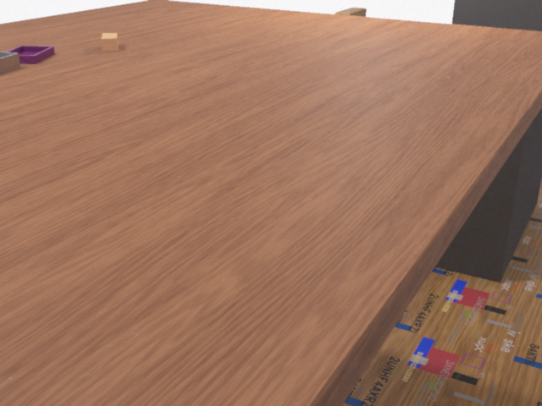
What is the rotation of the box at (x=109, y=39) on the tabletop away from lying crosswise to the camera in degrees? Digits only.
79
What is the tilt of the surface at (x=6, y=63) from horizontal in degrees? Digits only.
90
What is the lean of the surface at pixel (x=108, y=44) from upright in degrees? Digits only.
0
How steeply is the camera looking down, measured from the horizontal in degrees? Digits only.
23
